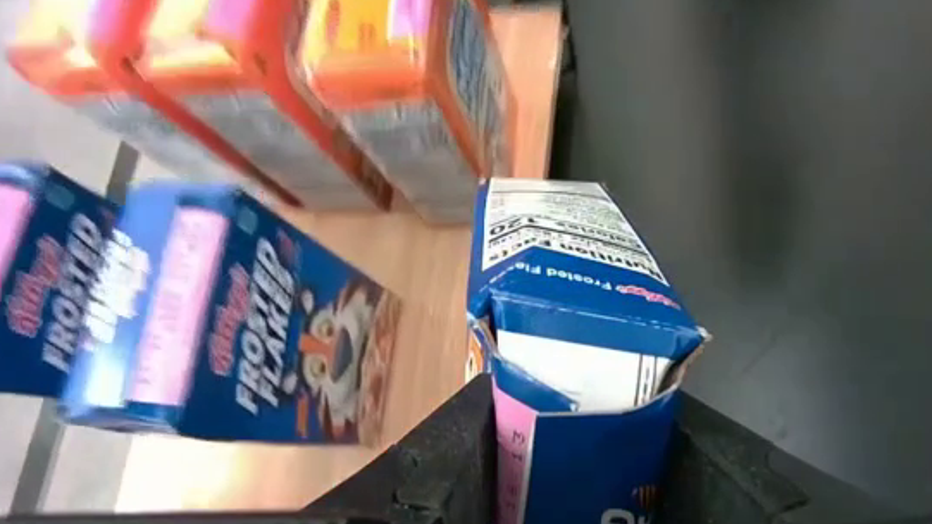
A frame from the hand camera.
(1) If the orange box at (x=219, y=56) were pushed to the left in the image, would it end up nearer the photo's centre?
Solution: no
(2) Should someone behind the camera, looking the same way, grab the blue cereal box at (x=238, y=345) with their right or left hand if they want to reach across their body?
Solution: right
